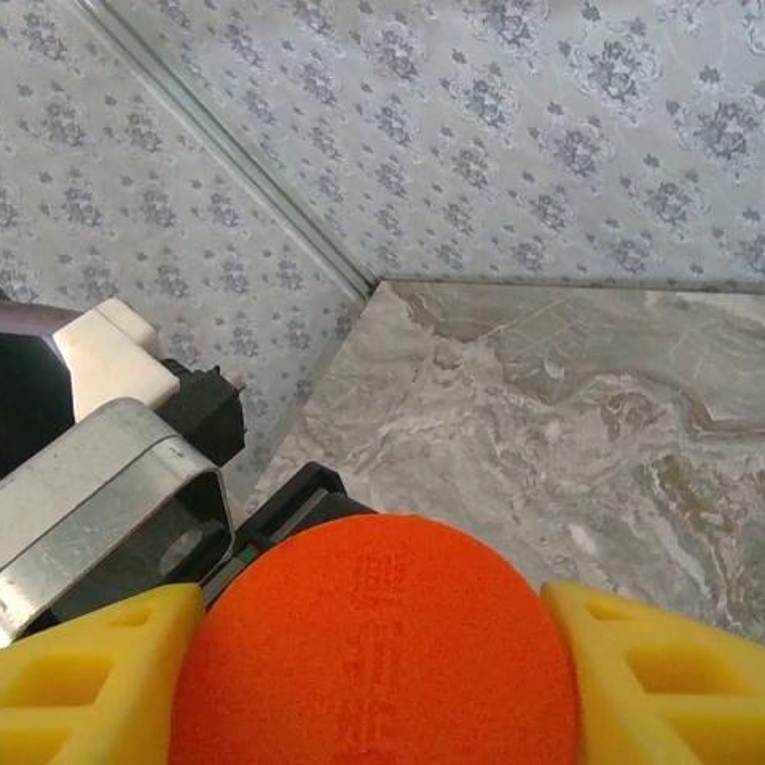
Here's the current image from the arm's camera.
Question: Would nudging the metal bracket at (x=75, y=510) leftward in the camera's view give it more room from the cap at (x=376, y=639)?
Answer: yes

Question: If someone who confuses left with right were asked to point at the object on the right here, which would they point at, the metal bracket at (x=75, y=510) or the cap at (x=376, y=639)?
Answer: the metal bracket

